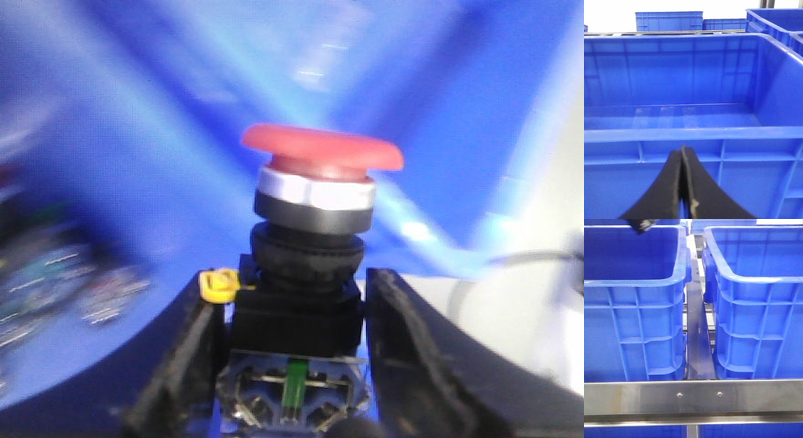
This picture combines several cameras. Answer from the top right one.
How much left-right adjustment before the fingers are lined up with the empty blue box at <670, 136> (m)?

0.009 metres left

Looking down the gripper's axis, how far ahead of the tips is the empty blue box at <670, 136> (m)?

0.057 metres

